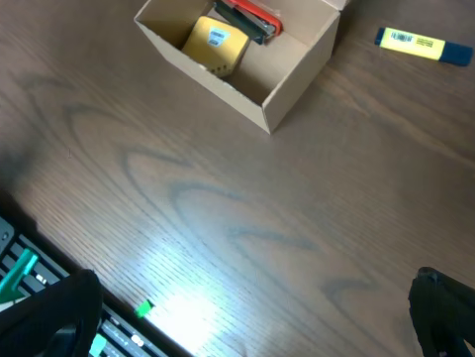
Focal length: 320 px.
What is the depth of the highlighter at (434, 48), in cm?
38.3
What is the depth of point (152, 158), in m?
0.45
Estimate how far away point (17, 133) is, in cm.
48.4
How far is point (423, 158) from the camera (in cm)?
39.8
